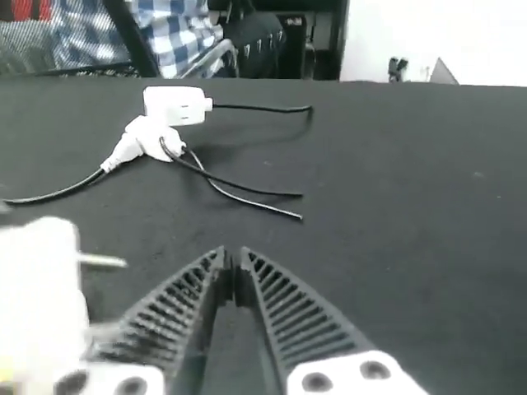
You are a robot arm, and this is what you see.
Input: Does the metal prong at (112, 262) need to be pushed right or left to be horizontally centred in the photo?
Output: right
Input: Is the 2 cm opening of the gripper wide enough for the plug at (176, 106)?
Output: no
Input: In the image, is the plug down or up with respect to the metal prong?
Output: up
